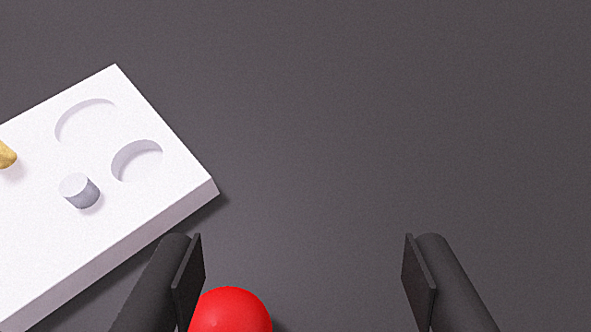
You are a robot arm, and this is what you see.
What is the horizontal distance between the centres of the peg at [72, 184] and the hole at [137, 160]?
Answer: 3.6 cm
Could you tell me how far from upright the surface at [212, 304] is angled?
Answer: 66°
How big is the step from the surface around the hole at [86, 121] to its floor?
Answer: 0.5 cm
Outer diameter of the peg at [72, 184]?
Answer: 1.7 cm
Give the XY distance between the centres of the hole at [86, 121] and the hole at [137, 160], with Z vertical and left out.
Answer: 5.8 cm
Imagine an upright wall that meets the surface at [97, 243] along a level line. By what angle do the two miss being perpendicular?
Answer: 0°
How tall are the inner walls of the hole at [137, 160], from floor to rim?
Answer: 1.0 cm
